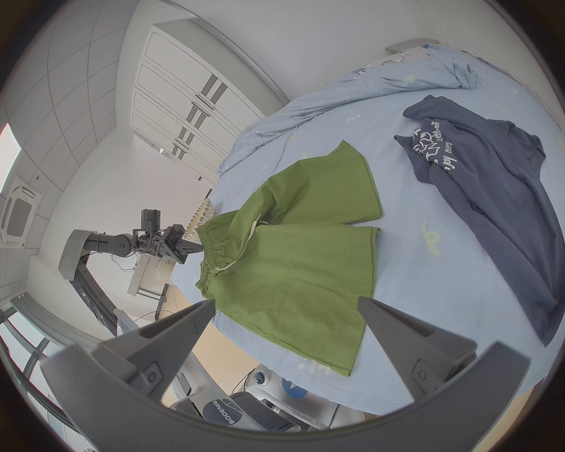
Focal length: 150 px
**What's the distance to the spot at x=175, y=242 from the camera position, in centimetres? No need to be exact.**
34 centimetres

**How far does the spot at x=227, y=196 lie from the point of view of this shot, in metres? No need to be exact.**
0.83 metres

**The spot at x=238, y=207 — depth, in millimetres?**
623 millimetres

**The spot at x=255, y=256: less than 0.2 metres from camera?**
No

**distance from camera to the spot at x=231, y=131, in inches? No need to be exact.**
55 inches

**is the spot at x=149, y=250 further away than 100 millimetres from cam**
Yes

